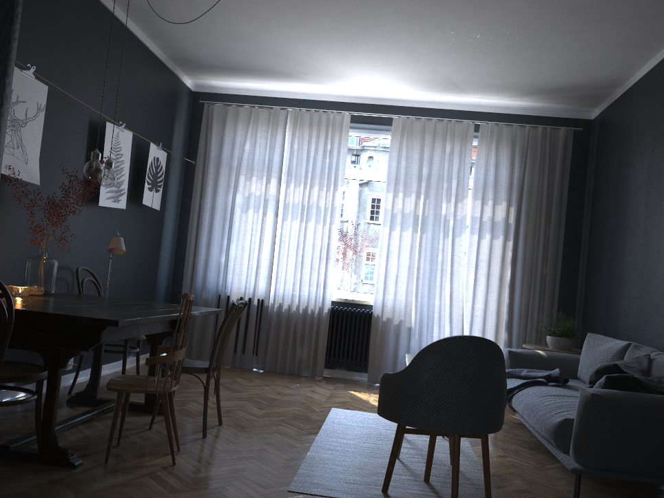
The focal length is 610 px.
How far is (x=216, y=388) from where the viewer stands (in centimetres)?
388

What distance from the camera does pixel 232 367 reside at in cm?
640

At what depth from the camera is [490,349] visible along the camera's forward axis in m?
2.78

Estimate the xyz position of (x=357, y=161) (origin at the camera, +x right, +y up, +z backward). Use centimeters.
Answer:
(29, 97, -678)

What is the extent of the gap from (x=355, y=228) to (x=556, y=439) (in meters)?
3.85

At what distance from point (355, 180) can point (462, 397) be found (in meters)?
4.26

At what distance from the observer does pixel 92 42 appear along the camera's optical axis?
4.64m

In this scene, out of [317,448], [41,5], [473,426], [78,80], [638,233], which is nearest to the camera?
[473,426]

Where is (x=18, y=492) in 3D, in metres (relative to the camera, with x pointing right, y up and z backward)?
(-1.28, -1.00, -2.50)

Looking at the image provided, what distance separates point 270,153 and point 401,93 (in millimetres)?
1495

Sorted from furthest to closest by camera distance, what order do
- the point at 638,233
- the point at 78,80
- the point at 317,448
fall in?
the point at 638,233
the point at 78,80
the point at 317,448

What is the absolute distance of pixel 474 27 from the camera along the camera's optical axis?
15.1ft

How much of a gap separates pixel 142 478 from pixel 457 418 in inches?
58.1

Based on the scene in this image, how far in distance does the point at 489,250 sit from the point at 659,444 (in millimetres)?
3472

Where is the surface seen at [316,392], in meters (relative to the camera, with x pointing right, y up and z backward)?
(-0.14, -1.28, -5.45)

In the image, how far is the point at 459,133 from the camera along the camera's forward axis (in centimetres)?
630

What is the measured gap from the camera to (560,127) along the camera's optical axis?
243 inches

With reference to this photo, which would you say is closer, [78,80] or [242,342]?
[78,80]

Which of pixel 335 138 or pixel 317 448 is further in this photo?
pixel 335 138

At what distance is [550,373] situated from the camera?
4.34 m

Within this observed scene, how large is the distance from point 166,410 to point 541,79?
171 inches

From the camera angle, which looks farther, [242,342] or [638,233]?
[242,342]

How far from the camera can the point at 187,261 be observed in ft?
21.3
